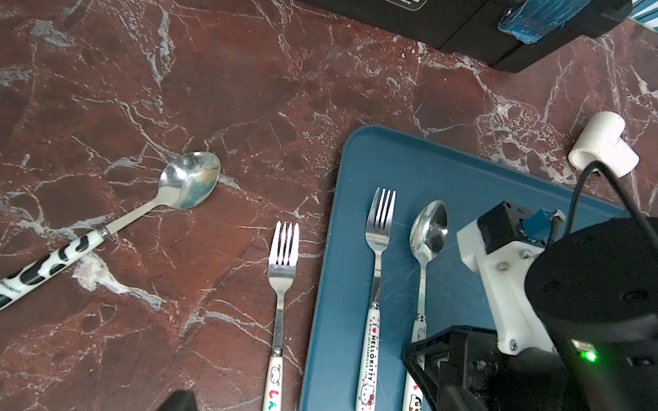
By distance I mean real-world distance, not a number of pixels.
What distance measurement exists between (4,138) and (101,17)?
118 mm

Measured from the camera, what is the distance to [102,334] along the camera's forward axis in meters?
0.246

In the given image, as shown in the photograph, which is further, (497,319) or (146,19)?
(146,19)

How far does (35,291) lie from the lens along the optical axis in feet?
0.782

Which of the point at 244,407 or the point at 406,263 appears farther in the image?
the point at 406,263

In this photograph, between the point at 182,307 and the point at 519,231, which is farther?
the point at 182,307

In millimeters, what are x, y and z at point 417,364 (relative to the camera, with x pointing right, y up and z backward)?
(70, -119, -281)

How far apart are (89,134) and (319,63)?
207mm

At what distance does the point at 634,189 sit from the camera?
44.7 cm

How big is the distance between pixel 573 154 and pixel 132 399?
48.7cm

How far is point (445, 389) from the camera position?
9.7 centimetres

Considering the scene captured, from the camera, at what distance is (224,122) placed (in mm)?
302

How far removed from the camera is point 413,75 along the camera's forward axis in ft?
1.230

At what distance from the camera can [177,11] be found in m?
0.308

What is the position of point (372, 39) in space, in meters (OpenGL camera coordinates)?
(0.045, 0.162, -0.367)

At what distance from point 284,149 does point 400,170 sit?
4.47 inches

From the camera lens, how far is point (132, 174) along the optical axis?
10.70 inches
